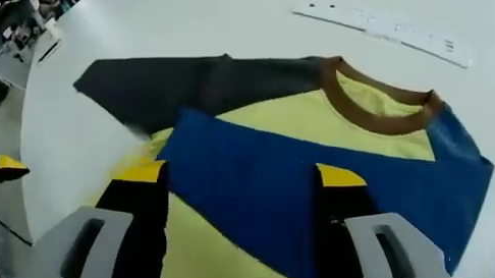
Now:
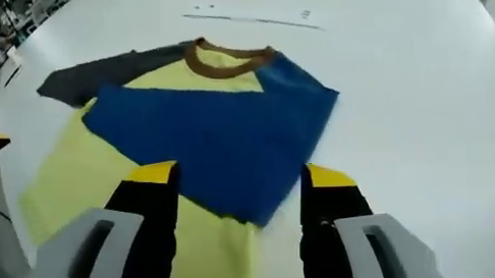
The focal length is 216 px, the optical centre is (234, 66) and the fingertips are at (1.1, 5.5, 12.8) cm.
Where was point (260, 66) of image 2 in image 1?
[430, 122]
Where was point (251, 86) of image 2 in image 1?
[421, 151]
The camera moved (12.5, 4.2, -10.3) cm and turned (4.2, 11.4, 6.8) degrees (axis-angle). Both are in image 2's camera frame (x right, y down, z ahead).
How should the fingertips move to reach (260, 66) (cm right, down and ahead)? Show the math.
Same point in image 1: (430, 122)
Lens distortion: too large to triangulate
Depth ~ 27.1 cm
Right of the camera = (x - centre x) * depth / focal length = (260 - 234) * 27.1 / 216 = 3.3 cm
Down from the camera = (y - centre y) * depth / focal length = (66 - 66) * 27.1 / 216 = 0.0 cm
From the fingertips = (right, down, depth) - fingertips = (3.3, 0.0, 27.1) - (1.1, 5.5, 12.8) = (2.2, -5.5, 14.3) cm
Would closing now pinch that exact spot? no
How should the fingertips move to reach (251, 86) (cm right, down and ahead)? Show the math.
Same point in image 1: (421, 151)
Lens distortion: too large to triangulate
Depth ~ 25.3 cm
Right of the camera = (x - centre x) * depth / focal length = (251 - 234) * 25.3 / 216 = 2.0 cm
Down from the camera = (y - centre y) * depth / focal length = (86 - 66) * 25.3 / 216 = 2.3 cm
From the fingertips = (right, down, depth) - fingertips = (2.0, 2.3, 25.3) - (1.1, 5.5, 12.8) = (0.9, -3.2, 12.5) cm
Would closing now pinch that exact spot? no
